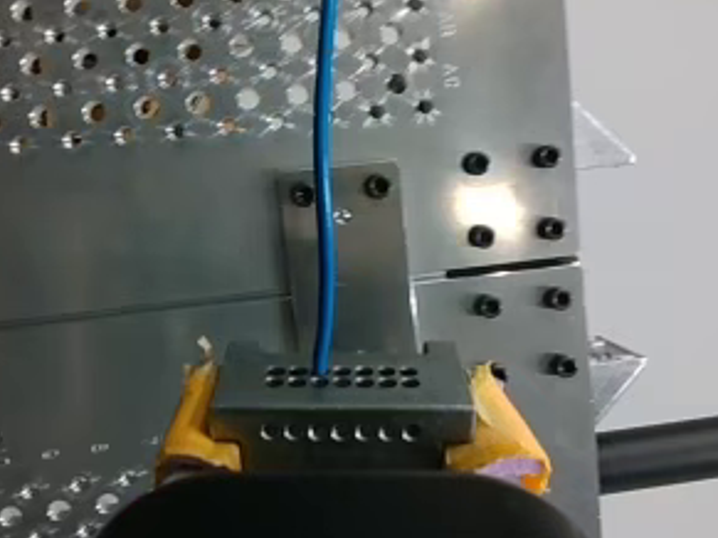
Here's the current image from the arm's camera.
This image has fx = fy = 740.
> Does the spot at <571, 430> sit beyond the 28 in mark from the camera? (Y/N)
N
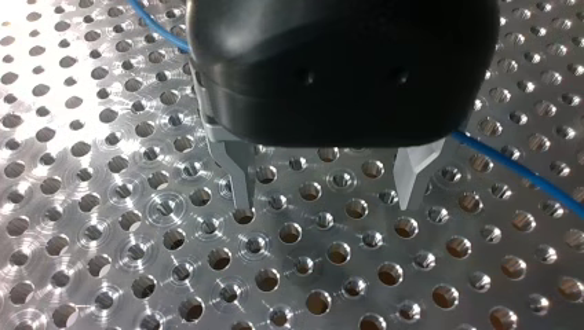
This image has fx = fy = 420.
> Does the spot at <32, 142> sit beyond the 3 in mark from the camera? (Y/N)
Y
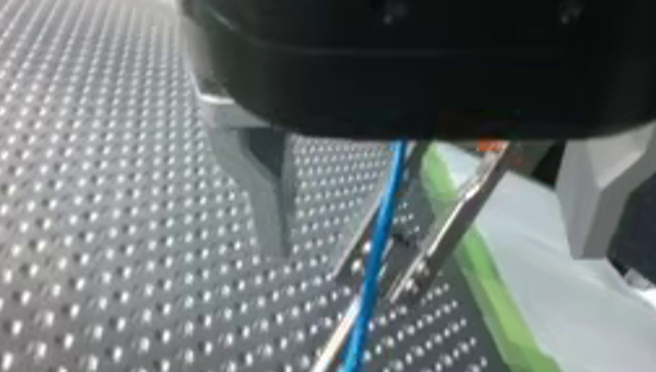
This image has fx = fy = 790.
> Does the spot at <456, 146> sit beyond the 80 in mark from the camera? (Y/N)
N
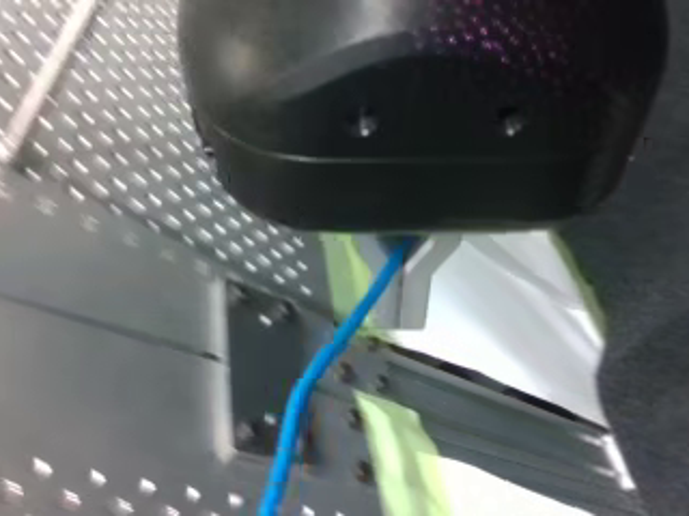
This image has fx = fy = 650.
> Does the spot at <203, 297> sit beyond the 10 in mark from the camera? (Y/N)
Y
